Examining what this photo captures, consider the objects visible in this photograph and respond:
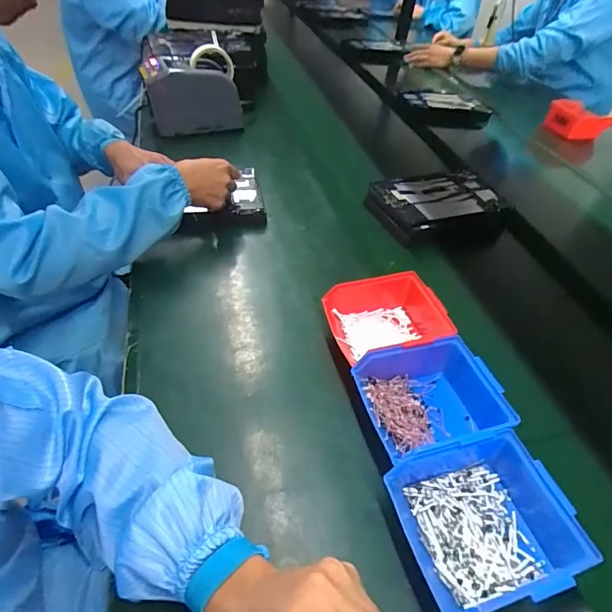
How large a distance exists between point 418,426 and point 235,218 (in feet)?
1.52

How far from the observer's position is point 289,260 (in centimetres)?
69.0

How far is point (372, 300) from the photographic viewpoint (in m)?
0.58

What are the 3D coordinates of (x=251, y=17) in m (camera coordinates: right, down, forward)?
(-0.152, -0.803, 1.155)

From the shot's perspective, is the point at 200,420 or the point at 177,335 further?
the point at 177,335

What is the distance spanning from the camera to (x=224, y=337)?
0.55m

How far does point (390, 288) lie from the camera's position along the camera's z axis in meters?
0.58

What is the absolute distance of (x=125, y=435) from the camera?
348mm

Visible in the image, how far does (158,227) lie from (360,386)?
0.36m

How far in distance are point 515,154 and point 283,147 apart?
37.31 inches

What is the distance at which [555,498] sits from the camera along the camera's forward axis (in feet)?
1.20

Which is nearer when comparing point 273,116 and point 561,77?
point 273,116

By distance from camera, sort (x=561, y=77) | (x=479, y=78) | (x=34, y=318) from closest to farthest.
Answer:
1. (x=34, y=318)
2. (x=561, y=77)
3. (x=479, y=78)

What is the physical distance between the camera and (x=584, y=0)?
4.197 ft

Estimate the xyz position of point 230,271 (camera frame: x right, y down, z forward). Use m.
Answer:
(-0.119, -0.054, 0.650)

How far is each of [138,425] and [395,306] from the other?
0.38 m

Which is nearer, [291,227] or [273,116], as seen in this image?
[291,227]

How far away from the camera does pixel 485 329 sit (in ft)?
2.04

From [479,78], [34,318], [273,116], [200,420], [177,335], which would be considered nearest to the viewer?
[200,420]

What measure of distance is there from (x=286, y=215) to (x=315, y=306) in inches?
9.54

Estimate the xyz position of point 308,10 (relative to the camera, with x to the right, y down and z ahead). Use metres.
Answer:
(0.016, -1.632, 2.287)

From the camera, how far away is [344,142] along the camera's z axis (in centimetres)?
108.1

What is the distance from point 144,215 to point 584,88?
5.439 feet
